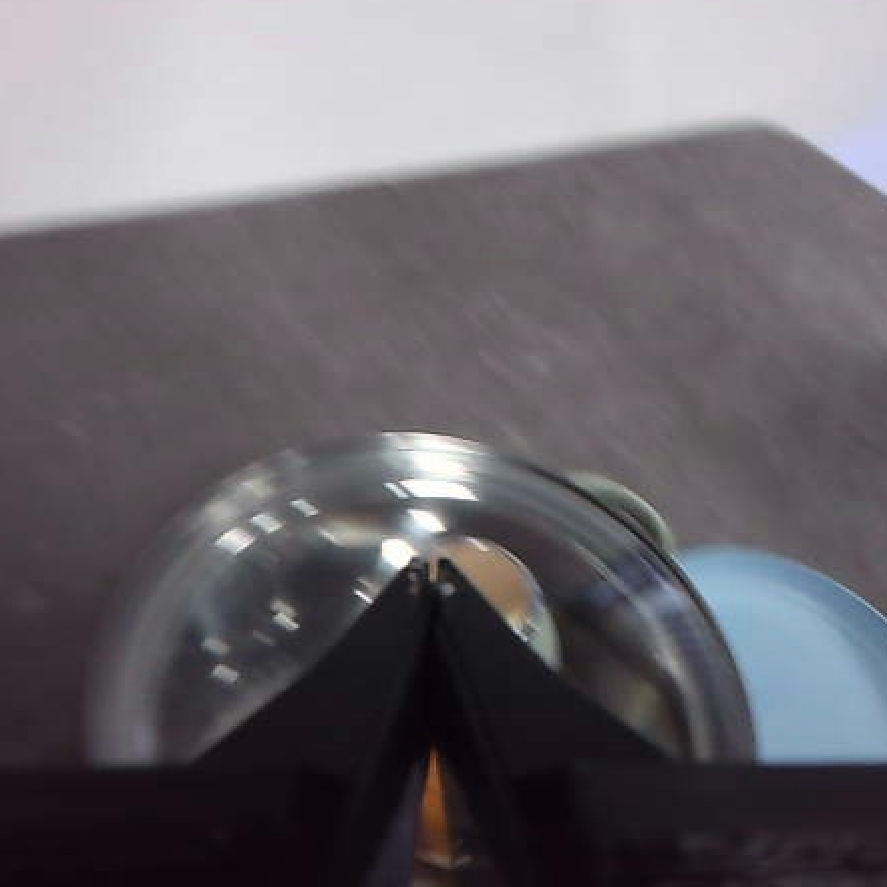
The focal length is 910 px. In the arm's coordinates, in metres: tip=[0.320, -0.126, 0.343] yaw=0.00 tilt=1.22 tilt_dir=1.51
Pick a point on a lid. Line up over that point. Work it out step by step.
Lid: pixel (260, 574)
Where the gripper would land: below the picture
Offset right in the picture ≈ -0.039 m
Offset up in the picture ≈ 0.157 m
Picture right, in the arm's axes = (cos(yaw), sin(yaw)) = (cos(0.00), sin(0.00)) = (1.000, 0.000)
Picture up, in the arm's axes = (-sin(yaw), cos(yaw)) = (0.000, 1.000)
Move = offset right × picture right + offset up × picture up = -0.039 × (1.000, 0.000) + 0.157 × (0.000, 1.000) = (-0.039, 0.157) m
Target = tip + move = (0.320, -0.126) + (-0.039, 0.157) = (0.281, 0.031) m
Distance to move = √((-0.039)² + 0.157²) = 0.162 m
Lined up before moving (within 0.02 m)? 0.162 ≥ 0.02, so no
